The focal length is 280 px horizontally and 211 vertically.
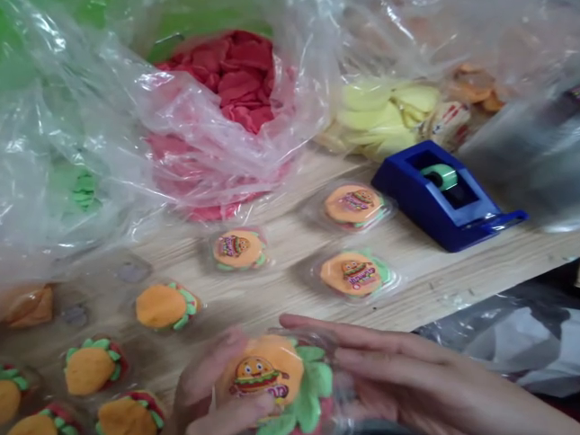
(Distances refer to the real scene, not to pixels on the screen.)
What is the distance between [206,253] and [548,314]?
872 mm

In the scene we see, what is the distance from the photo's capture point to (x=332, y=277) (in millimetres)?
297

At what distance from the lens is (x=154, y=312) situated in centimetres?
28.1

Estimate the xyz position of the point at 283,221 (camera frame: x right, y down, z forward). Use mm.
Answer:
(-10, 8, 370)

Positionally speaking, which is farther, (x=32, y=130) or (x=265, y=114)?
(x=265, y=114)

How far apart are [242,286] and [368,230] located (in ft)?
0.570

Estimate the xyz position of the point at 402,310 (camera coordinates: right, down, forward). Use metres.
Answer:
(0.120, 0.135, 0.316)

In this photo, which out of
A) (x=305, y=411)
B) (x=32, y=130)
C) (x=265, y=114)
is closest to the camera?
(x=305, y=411)

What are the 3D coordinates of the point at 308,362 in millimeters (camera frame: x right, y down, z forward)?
(11, 115, 162)

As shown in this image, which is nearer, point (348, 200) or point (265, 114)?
point (348, 200)

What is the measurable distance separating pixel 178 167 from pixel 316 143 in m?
0.185

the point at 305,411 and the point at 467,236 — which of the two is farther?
the point at 467,236

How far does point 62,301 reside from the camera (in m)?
0.321

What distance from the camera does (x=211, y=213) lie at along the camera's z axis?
0.367m

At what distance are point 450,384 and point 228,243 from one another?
23.6 centimetres

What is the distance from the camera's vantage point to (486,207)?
32.9 cm

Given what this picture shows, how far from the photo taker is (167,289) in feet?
0.951

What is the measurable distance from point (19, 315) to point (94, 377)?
0.491ft

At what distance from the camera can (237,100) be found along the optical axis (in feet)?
1.299

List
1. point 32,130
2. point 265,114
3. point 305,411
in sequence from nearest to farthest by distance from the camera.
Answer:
point 305,411, point 32,130, point 265,114

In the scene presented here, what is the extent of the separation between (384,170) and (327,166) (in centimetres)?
8.1

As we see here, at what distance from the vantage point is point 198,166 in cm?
30.3

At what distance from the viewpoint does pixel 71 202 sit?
0.334m
